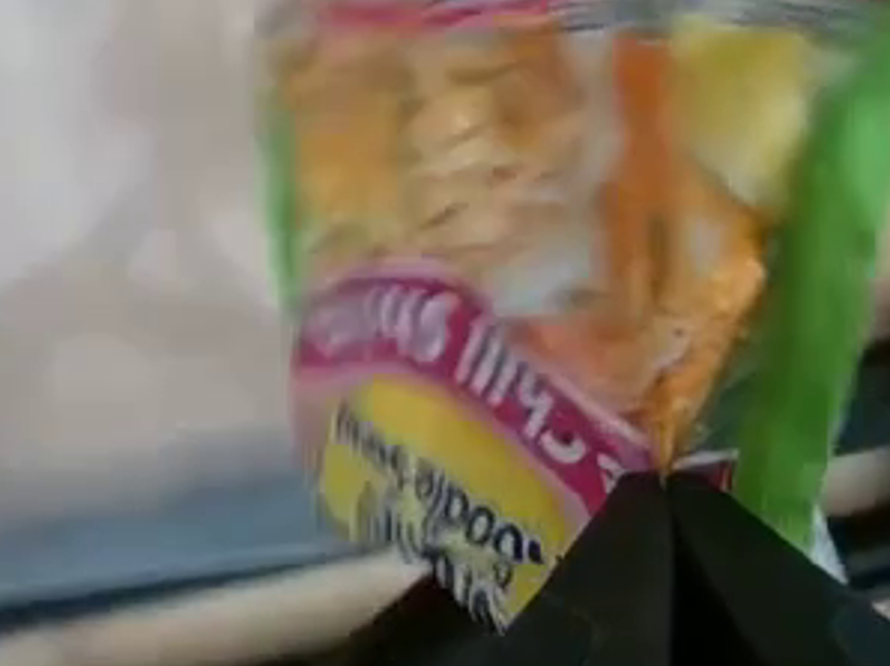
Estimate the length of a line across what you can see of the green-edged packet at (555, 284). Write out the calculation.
True span ~ 8.1 cm
Endpoints: (292, 326), (882, 232)
Apparent span = sqrt((882 - 292)**2 + (326 - 232)**2) = 597 px
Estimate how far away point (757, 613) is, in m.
0.072
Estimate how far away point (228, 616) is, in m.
0.252
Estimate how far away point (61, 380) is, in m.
0.226
